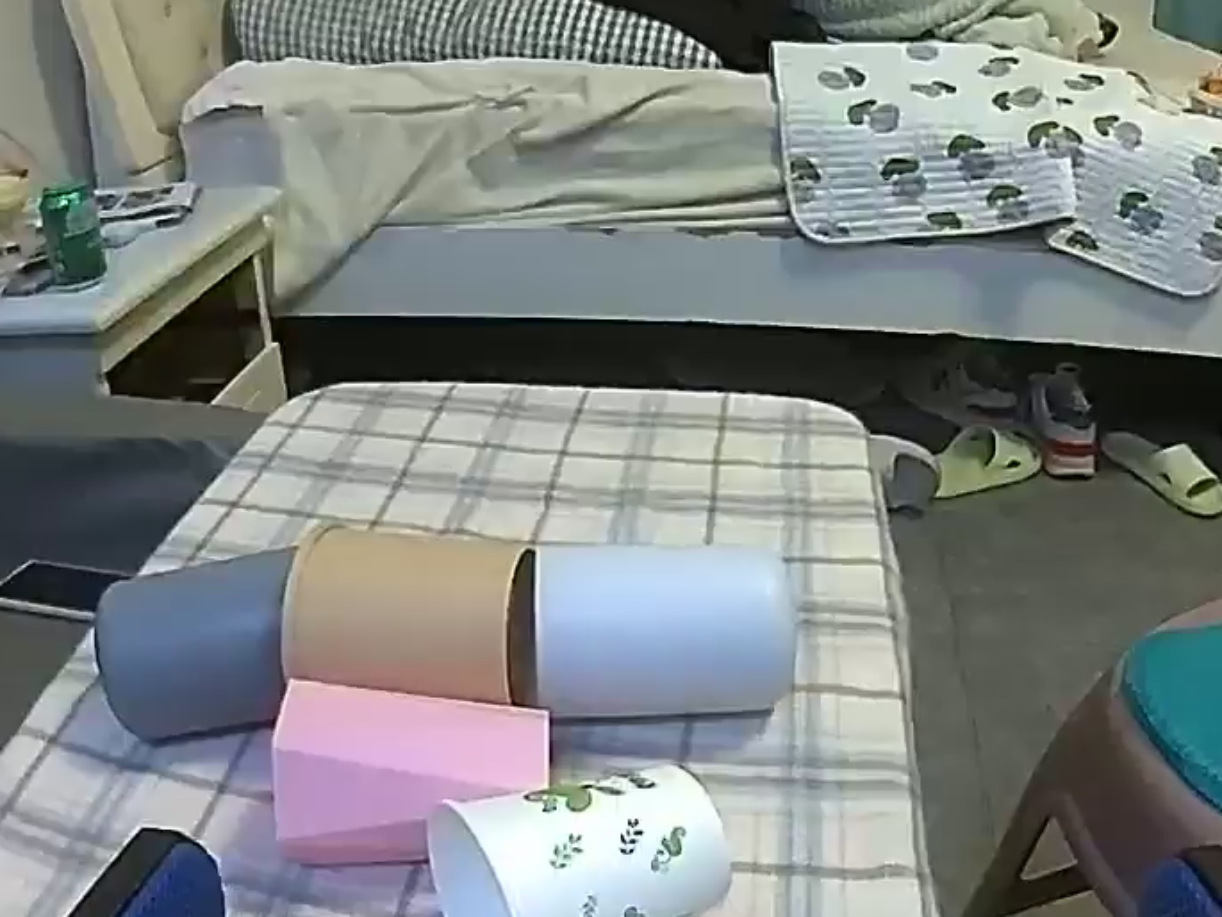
**Question:** Suppose the tan cylinder seen at (x=411, y=618) is centered in the frame; which way should the camera turn to center the grey plastic cylinder seen at (x=188, y=650) instead, left or right?
(A) left (B) right
**Answer:** (A)

**Question:** Which direction, right or left, in the image should the grey plastic cylinder seen at (x=188, y=650) be carried to place it onto the pale lavender cylinder seen at (x=669, y=632)?
(A) right (B) left
**Answer:** (A)

**Question:** Stitching this image onto the left end of a panorama, would the pink wedge-shaped block seen at (x=402, y=766) sit nearer the stitch line than the far edge?
(A) no (B) yes
**Answer:** (A)

**Question:** Does nudging the tan cylinder seen at (x=411, y=618) toward the left edge of the picture mean closing in on the pale lavender cylinder seen at (x=669, y=632) sideways?
(A) yes (B) no
**Answer:** (B)

